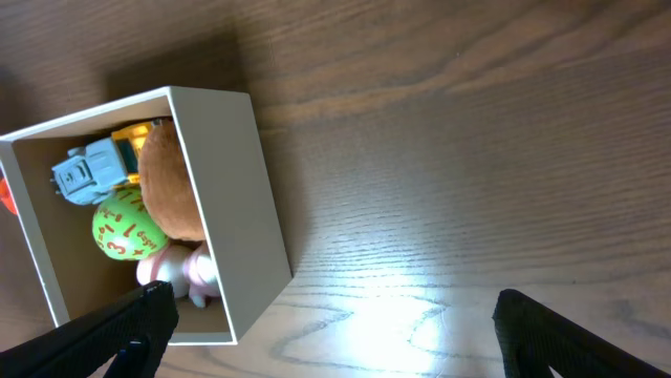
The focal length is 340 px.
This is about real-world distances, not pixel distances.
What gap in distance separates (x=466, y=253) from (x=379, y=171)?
0.10 meters

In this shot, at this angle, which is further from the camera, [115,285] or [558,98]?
[115,285]

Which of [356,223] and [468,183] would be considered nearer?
[468,183]

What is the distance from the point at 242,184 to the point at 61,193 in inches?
7.16

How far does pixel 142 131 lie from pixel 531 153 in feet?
1.06

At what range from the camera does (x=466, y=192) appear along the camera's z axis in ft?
0.92

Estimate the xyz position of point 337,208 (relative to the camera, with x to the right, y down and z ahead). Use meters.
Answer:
(0.004, 0.019, 0.314)

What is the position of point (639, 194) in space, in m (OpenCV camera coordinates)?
(0.223, 0.005, 0.245)

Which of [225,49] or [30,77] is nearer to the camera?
[225,49]

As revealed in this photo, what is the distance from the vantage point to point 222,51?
0.32 m

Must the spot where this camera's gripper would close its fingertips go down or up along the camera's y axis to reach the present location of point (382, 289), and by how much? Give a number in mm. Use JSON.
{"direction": "down", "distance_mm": 60}

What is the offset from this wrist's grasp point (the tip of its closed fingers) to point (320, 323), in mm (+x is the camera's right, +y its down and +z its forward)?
(-12, 103, 248)

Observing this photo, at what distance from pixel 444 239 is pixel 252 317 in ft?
0.56

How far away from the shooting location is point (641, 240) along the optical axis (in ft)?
0.82

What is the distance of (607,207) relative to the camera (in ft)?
0.83

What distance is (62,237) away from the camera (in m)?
0.31

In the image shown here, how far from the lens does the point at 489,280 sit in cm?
28.7

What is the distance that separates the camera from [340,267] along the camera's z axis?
32.4cm

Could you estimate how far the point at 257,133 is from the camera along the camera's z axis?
0.32m

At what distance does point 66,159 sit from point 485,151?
0.37 meters

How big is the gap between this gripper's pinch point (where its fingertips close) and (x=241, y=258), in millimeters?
187

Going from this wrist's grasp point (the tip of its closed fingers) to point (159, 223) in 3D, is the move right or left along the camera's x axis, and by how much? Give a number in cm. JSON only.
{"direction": "left", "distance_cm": 13.7}

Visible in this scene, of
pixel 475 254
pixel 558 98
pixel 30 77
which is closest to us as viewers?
pixel 558 98

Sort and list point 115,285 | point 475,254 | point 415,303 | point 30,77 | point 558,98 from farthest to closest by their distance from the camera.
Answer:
point 30,77 > point 115,285 > point 415,303 > point 475,254 > point 558,98

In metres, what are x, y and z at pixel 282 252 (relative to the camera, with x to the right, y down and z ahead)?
(-0.049, 0.063, 0.332)

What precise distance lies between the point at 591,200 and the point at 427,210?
0.396ft

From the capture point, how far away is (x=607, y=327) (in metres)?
0.27
